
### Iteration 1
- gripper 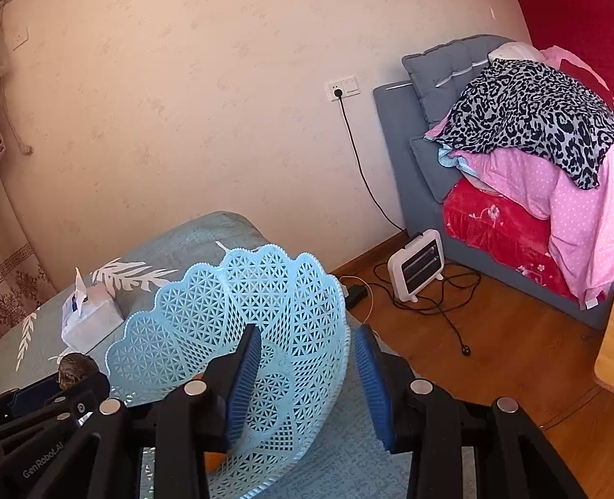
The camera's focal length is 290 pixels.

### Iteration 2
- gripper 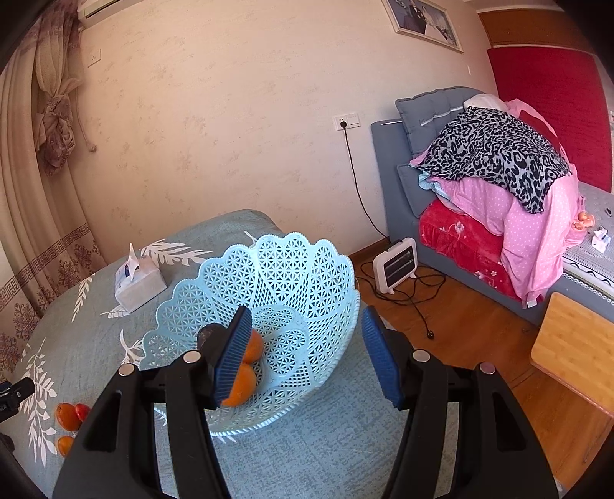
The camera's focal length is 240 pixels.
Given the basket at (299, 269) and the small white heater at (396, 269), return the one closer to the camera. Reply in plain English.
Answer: That's the basket.
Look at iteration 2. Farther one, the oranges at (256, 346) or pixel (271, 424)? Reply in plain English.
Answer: That's the oranges at (256, 346).
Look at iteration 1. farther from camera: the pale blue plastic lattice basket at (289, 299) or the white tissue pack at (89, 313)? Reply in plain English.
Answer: I think the white tissue pack.
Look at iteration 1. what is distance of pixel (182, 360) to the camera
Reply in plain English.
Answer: It's roughly 9.3 in from the lens.
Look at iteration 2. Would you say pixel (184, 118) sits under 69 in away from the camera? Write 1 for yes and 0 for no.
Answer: 1
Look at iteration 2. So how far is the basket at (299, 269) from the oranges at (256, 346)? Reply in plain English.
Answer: I'd say 3.8 in.
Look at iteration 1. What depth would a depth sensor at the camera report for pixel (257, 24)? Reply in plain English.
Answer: Estimated at 38.4 in.
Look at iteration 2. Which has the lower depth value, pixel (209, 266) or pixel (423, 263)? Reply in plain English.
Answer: Pixel (209, 266) is nearer the lens.
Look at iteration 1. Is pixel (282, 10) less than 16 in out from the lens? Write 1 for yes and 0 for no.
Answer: 0
